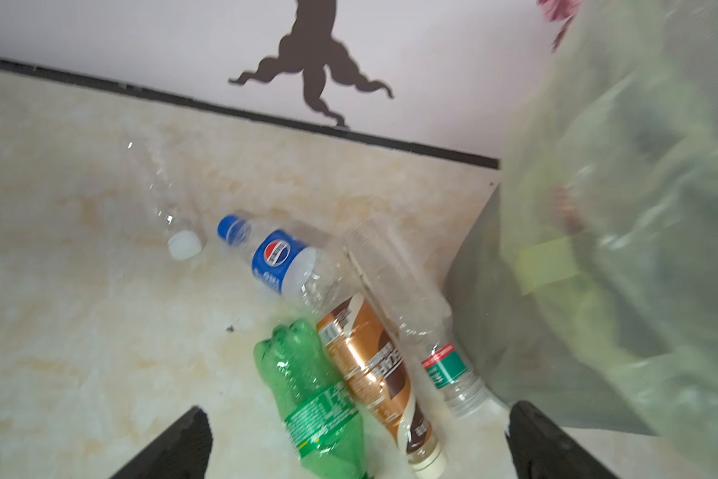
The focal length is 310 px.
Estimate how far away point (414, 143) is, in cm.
50.9
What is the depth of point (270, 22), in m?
0.409
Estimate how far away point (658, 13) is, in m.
0.117
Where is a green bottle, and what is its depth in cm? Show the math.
Position in the image: (320, 417)
Edge pixels: (291, 439), (356, 409)
Size in the image = sqrt((356 - 291)^2 + (439 - 409)^2) = 72 px
Actual size ≈ 5.7 cm
Distance = focal length * actual size / size in the image = 310 * 5.7 / 72 = 24.5 cm
